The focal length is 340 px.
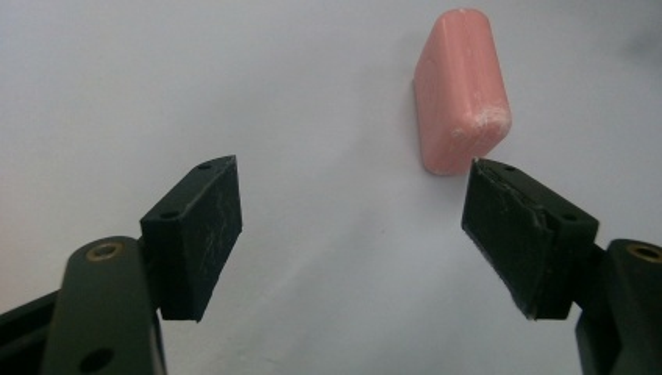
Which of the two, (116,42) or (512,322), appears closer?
(512,322)

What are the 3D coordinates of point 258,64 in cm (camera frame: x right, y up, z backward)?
(-4.6, 7.9, -22.0)

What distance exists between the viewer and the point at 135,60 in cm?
21.8

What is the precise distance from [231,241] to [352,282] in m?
0.089

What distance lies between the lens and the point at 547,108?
0.217 metres

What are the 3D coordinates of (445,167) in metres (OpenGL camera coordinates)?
(0.064, 0.010, -0.185)

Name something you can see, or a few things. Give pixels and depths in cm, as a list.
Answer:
- pink bar [461,88]: 15.7 cm

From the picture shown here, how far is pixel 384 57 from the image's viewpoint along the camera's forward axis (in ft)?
0.742

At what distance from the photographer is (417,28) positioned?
0.237 metres

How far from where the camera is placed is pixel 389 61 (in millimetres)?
225

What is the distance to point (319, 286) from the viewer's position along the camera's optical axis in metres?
0.172

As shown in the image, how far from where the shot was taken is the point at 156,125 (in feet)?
0.659

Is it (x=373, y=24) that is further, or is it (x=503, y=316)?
(x=373, y=24)

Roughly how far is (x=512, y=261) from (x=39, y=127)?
0.250 metres

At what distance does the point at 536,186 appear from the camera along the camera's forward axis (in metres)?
0.086

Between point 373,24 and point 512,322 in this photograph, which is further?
point 373,24

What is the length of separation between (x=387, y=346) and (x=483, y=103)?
0.400 ft

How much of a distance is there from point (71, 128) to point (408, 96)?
0.205m
